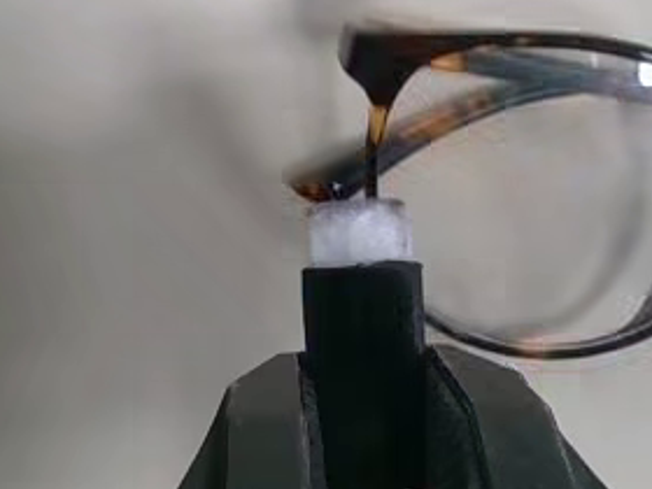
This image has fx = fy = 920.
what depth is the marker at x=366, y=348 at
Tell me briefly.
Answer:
Its depth is about 9.8 centimeters.
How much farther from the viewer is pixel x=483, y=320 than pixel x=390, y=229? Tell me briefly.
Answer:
Just about 3.6 centimeters.
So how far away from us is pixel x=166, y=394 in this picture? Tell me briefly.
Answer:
Somewhere near 13.3 centimeters.
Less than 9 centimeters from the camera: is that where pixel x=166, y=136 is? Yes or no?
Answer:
No
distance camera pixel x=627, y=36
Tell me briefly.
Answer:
Around 14.6 centimeters.
